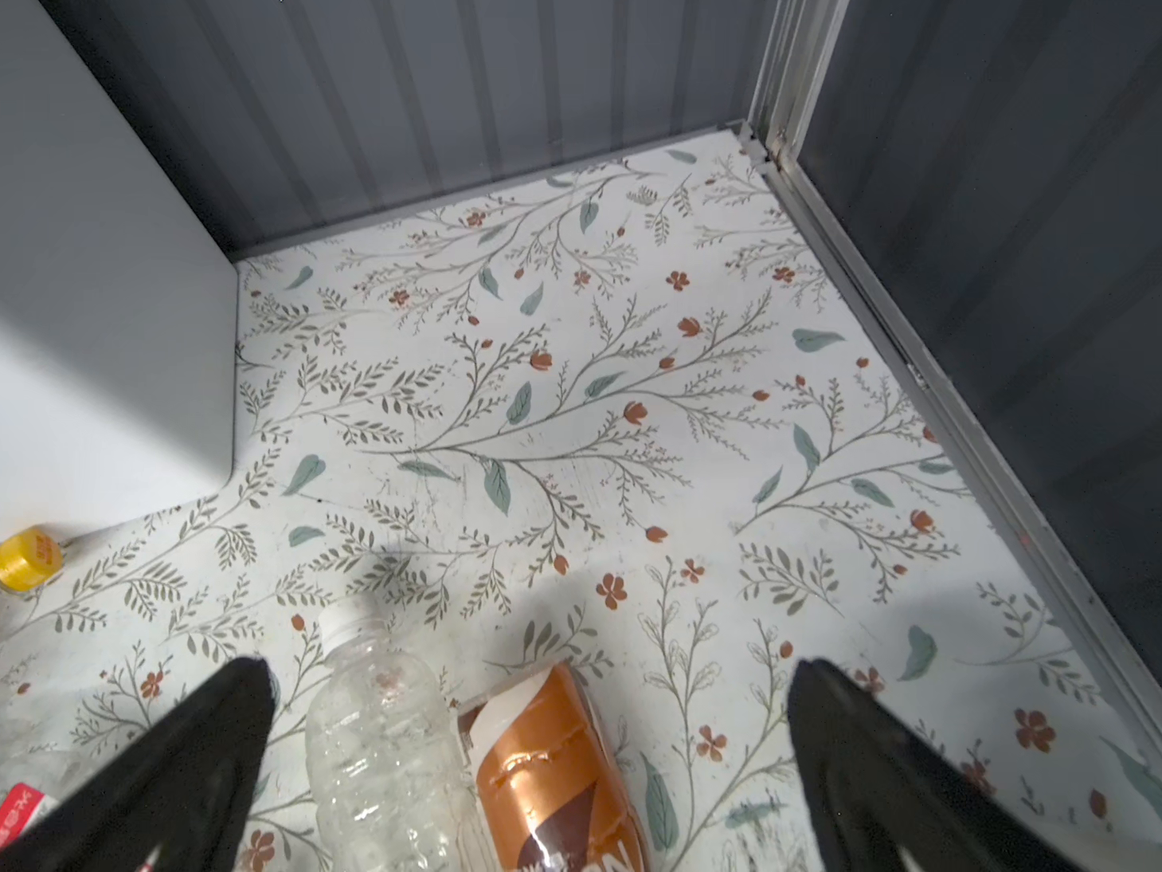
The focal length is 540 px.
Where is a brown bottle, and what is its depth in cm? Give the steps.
Position in the image: (554, 769)
Endpoints: (482, 807), (612, 763)
Span in the image = √((612 - 482)² + (807 - 763)²) = 137 px
Physical span ≈ 5.5 cm
Distance = focal length · physical span / span in the image = 540 · 5.5 / 137 = 21.7 cm
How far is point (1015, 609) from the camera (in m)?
0.269
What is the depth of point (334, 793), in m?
0.221
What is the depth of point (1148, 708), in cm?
27.4
